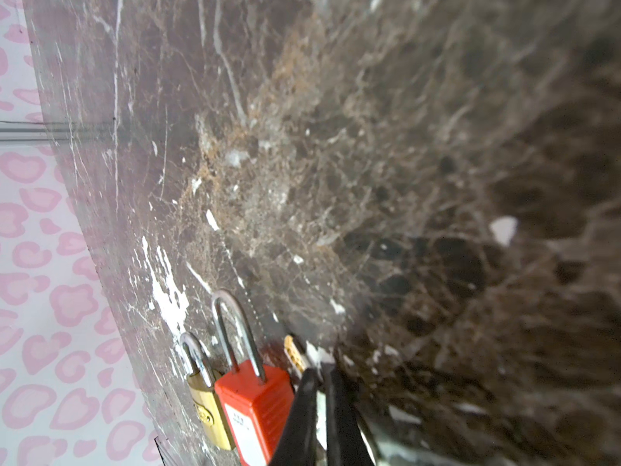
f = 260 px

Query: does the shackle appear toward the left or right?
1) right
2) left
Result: 2)
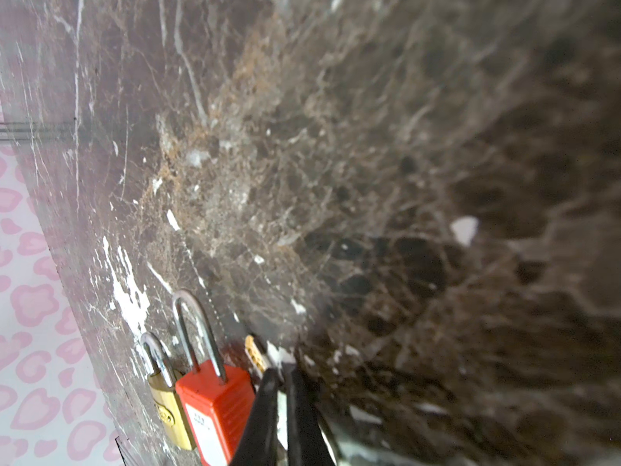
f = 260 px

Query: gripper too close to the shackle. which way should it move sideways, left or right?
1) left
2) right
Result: 2)
